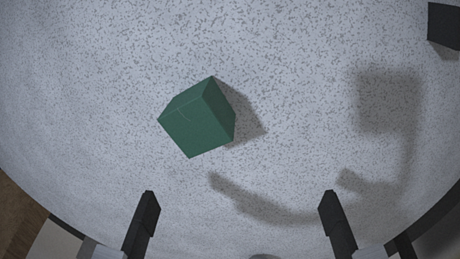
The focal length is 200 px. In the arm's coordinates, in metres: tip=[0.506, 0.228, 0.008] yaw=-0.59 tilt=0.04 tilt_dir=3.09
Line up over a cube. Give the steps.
Cube: pixel (441, 31)
Going straight down, the gripper lands at: (240, 157)
Gap right in the image: about 0.133 m
Gap up in the image: about 0.111 m
Image right, in the arm's axes = (cos(yaw), sin(yaw)) = (cos(-0.59), sin(-0.59)) = (0.831, -0.556)
Image up, in the arm's axes = (-sin(yaw), cos(yaw)) = (0.556, 0.831)
Move = gap right * image right + gap up * image up = 0.133 * (0.831, -0.556) + 0.111 * (0.556, 0.831) = (0.172, 0.018) m
Goal = tip + move = (0.506, 0.228) + (0.172, 0.018) = (0.678, 0.246) m
Distance to move = sqrt(0.172^2 + 0.018^2) = 0.173 m
Lined up already (within 0.02 m)? 0.173 >= 0.02, so no
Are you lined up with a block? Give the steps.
Block: pixel (199, 119)
Going straight down, the gripper lands at: (240, 157)
Gap right in the image: about -0.020 m
Gap up in the image: about 0.049 m
Image right, in the arm's axes = (cos(yaw), sin(yaw)) = (cos(-0.59), sin(-0.59)) = (0.831, -0.556)
Image up, in the arm's axes = (-sin(yaw), cos(yaw)) = (0.556, 0.831)
Move = gap right * image right + gap up * image up = -0.020 * (0.831, -0.556) + 0.049 * (0.556, 0.831) = (0.011, 0.052) m
Goal = tip + move = (0.506, 0.228) + (0.011, 0.052) = (0.517, 0.280) m
Distance to move = sqrt(0.011^2 + 0.052^2) = 0.053 m
Lined up (within 0.02 m)? 0.053 >= 0.02, so no
